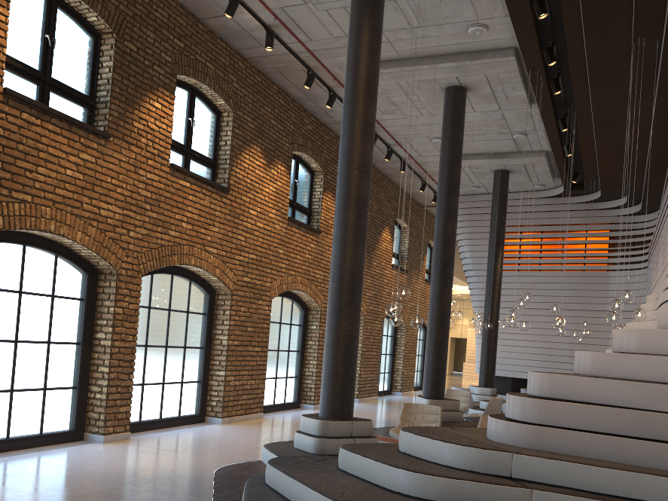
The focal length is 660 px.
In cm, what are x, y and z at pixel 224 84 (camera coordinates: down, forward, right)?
(-263, 1088, -176)

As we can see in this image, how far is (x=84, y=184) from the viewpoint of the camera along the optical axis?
8003mm

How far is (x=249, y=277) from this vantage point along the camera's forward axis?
11.7 meters

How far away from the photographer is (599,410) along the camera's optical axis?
14.3 ft

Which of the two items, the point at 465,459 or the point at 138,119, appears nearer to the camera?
the point at 465,459

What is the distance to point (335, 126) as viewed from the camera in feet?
48.2

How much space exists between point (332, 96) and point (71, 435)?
294 inches

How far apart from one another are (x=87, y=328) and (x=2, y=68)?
3.22m

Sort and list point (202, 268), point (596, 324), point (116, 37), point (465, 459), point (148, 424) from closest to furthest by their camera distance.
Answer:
point (465, 459), point (116, 37), point (148, 424), point (202, 268), point (596, 324)

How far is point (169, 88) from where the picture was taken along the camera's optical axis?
956cm

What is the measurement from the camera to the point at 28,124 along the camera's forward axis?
727 centimetres

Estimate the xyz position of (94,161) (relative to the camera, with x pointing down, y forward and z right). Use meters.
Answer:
(-1.07, 8.16, -2.92)

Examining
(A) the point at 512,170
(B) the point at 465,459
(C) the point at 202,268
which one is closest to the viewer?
(B) the point at 465,459

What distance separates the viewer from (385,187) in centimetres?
1852

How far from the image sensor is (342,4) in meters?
9.24

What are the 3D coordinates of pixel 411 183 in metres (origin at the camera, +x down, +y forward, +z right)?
(-1.86, 19.15, 2.18)

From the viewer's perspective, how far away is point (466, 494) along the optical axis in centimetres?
410

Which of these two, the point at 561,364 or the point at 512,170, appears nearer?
the point at 512,170

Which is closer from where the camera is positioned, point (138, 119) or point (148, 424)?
point (138, 119)

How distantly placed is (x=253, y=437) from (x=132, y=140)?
4557 mm

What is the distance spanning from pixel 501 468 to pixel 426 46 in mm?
7788

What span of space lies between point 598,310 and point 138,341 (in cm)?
1277

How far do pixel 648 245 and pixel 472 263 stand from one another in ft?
15.6
